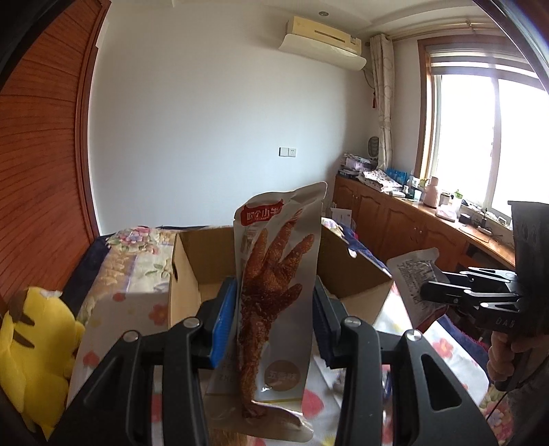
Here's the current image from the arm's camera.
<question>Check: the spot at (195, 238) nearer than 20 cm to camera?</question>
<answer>nope</answer>
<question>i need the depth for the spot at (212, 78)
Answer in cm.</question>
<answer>About 142 cm from the camera.</answer>
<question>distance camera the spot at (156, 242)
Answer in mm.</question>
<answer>Estimated at 984 mm.</answer>
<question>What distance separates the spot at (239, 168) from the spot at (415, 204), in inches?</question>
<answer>Approximately 60 in.</answer>
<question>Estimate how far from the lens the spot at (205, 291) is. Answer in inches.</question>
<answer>The spot at (205, 291) sits about 16 in away.</answer>
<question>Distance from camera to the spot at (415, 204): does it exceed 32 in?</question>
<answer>yep</answer>
